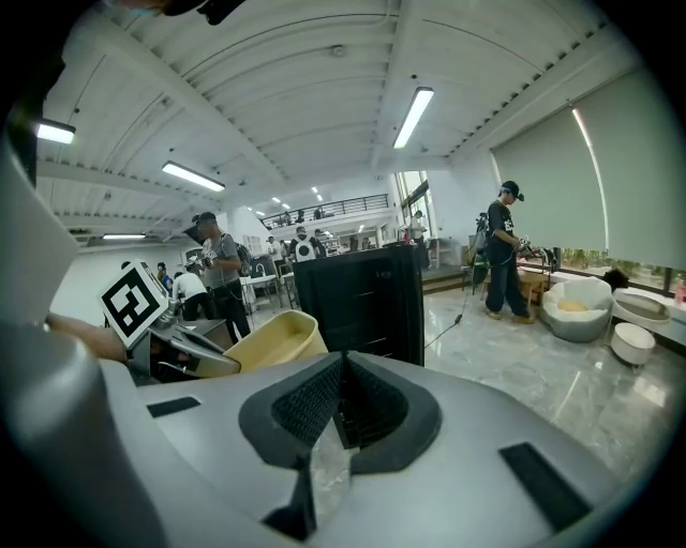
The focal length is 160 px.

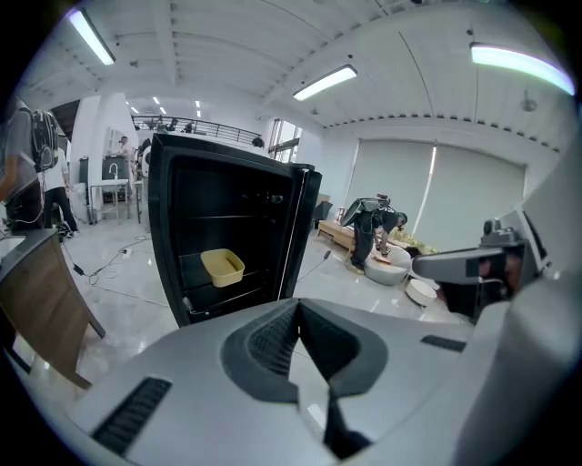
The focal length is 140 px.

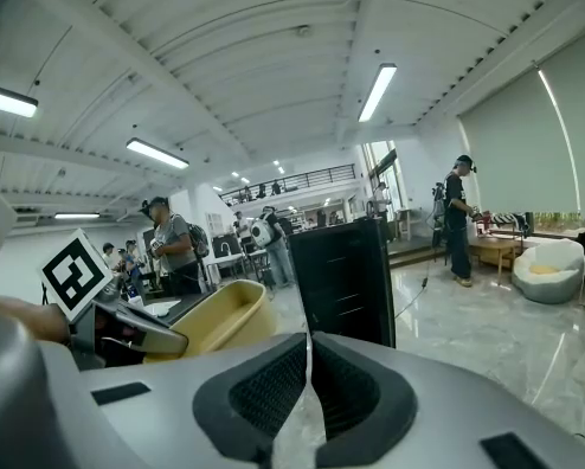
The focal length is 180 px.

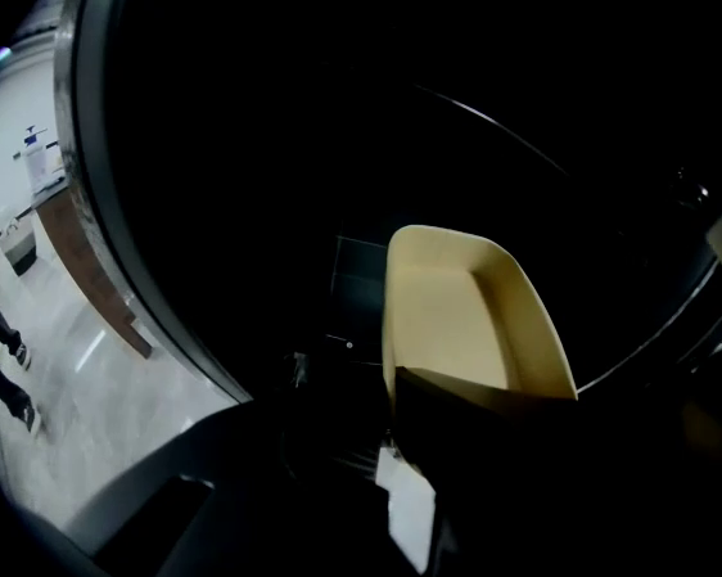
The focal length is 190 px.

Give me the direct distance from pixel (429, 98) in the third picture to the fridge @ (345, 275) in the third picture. 363 cm
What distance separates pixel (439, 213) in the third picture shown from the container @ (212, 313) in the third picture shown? 256 cm
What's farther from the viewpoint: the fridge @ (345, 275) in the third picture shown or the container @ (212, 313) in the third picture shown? the fridge
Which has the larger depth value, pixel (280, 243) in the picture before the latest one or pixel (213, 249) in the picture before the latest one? pixel (213, 249) in the picture before the latest one
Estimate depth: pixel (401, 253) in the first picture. 52 cm
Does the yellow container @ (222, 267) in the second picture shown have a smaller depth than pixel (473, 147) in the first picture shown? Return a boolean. true
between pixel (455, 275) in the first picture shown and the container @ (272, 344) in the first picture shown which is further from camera pixel (455, 275) in the first picture shown
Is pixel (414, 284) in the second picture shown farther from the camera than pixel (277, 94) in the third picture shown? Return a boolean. false
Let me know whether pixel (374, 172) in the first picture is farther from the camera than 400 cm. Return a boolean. false
